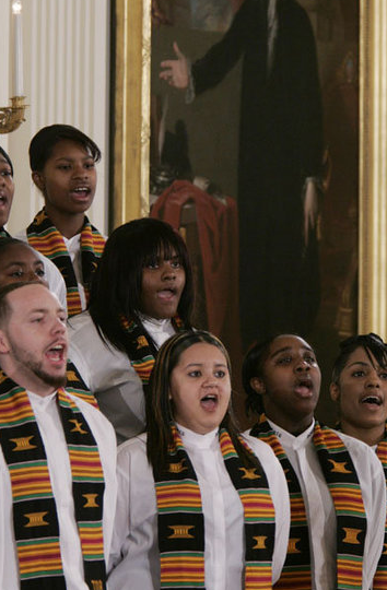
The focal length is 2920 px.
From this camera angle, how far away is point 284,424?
428 inches

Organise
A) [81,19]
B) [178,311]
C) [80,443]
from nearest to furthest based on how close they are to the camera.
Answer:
[80,443] < [178,311] < [81,19]

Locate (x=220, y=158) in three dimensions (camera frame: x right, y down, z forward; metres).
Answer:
(0.15, -0.74, 15.90)

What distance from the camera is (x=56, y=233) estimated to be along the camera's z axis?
11.3m

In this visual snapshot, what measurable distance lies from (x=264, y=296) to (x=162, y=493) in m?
6.82

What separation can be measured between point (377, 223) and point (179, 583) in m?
8.03

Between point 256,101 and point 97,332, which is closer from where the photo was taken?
point 97,332

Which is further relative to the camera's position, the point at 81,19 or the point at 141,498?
the point at 81,19

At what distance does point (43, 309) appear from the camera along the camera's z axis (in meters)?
9.15

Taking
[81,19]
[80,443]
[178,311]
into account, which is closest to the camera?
[80,443]

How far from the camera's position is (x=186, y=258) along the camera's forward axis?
34.6 feet

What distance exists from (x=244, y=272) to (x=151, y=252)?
5714mm

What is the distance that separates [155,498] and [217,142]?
6514 millimetres

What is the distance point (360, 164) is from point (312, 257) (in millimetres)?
758

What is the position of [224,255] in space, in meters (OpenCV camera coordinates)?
(0.17, -0.22, 16.01)

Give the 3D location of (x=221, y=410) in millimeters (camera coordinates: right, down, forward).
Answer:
(93, 384, 9742)

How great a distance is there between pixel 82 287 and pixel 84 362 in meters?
1.24

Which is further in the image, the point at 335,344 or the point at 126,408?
the point at 335,344

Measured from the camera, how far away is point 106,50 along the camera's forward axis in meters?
14.8

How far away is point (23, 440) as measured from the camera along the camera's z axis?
8836 millimetres

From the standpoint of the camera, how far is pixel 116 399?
1036 centimetres

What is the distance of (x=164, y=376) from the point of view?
973 centimetres

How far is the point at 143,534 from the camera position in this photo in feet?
31.4
